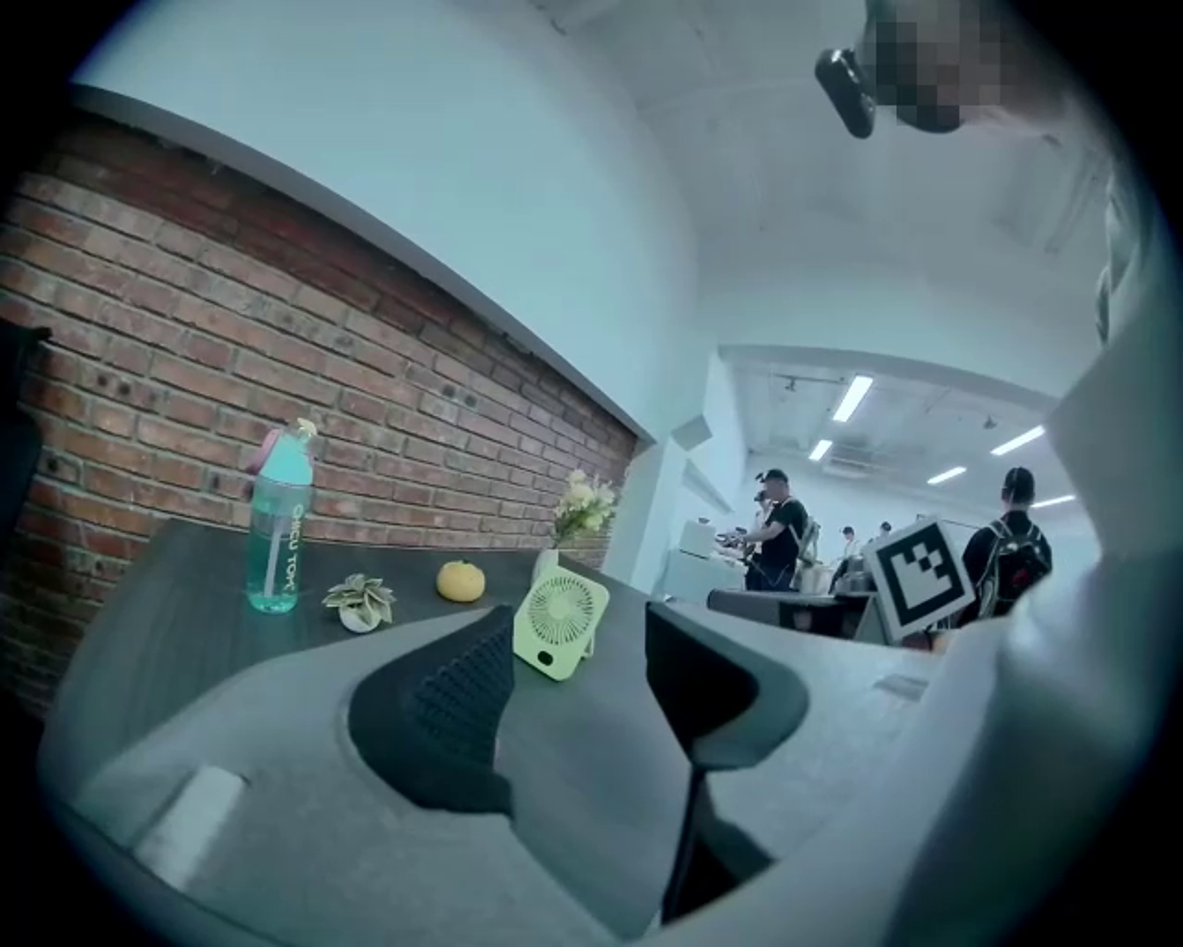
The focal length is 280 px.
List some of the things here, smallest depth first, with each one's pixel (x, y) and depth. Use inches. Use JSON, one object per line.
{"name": "small potted succulent", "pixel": [363, 602], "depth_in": 11.9}
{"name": "green portable fan", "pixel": [555, 626], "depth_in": 16.5}
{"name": "yellow round fruit", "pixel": [457, 581], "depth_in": 20.2}

